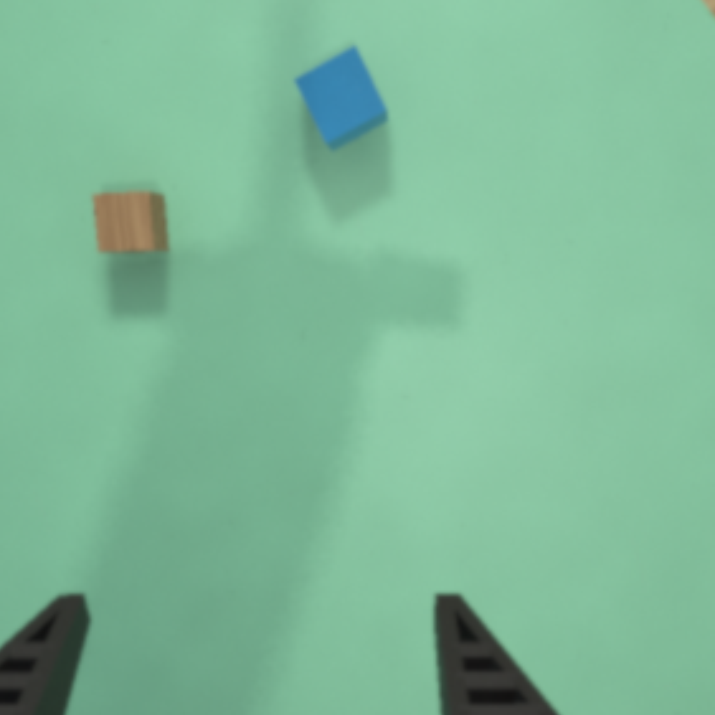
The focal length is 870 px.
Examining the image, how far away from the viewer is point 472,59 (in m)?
0.40

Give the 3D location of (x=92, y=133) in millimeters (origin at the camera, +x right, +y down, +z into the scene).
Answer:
(-124, -104, 417)

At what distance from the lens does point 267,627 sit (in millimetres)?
440

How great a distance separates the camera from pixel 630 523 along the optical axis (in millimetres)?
423

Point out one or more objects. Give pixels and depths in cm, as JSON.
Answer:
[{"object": "block", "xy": [343, 100], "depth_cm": 37.9}, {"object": "cube", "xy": [130, 221], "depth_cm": 39.4}]

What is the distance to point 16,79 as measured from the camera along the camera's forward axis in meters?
0.42

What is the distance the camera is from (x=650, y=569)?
42.5 cm

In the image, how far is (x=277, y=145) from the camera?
0.41 metres

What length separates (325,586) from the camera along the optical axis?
43.6 centimetres

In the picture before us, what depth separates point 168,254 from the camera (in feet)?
1.38
